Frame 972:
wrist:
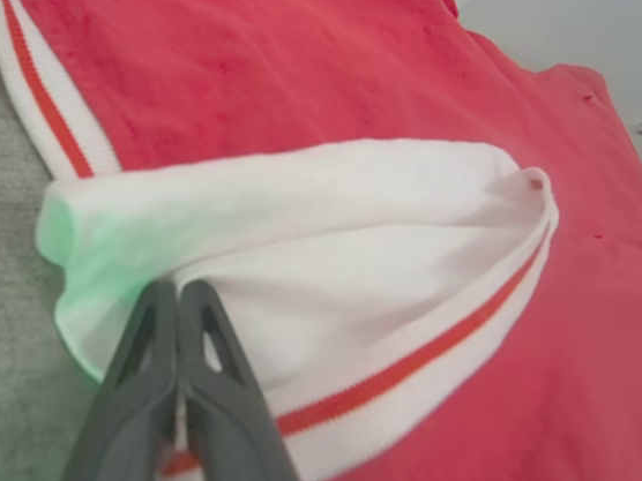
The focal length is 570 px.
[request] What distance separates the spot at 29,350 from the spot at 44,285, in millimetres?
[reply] 13 mm.
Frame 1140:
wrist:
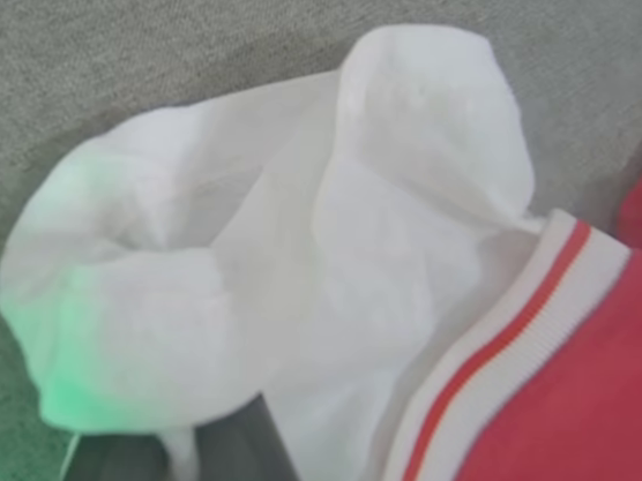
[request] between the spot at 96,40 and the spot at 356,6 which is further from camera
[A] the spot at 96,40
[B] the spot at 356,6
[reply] [B]
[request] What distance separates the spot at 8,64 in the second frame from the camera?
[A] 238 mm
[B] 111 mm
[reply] [B]
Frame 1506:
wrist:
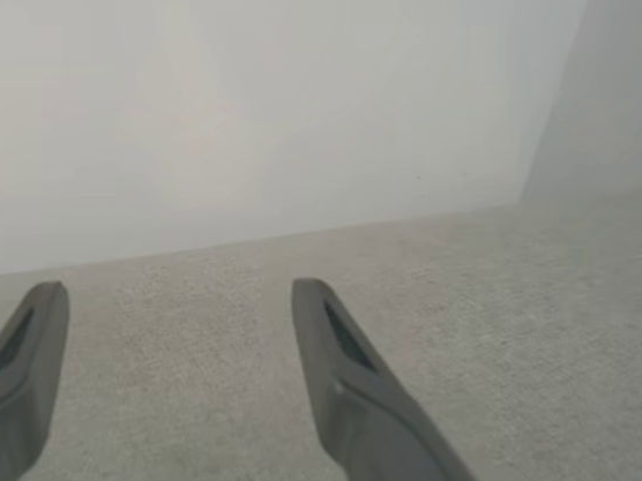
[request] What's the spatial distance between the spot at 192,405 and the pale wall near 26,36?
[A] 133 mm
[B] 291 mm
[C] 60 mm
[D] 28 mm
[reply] [B]
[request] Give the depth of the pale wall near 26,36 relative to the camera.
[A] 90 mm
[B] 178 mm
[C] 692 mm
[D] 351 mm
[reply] [D]
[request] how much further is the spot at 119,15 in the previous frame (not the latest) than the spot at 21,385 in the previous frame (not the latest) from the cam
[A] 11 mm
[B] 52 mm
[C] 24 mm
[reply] [C]
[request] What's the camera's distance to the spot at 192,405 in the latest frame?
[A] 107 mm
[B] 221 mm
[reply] [B]
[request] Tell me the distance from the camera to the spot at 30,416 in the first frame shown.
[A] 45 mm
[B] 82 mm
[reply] [B]
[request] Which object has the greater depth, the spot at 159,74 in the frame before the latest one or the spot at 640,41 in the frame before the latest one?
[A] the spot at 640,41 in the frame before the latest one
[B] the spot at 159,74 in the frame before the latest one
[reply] [A]
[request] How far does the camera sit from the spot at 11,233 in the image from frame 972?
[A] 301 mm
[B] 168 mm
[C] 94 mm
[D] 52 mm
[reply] [C]
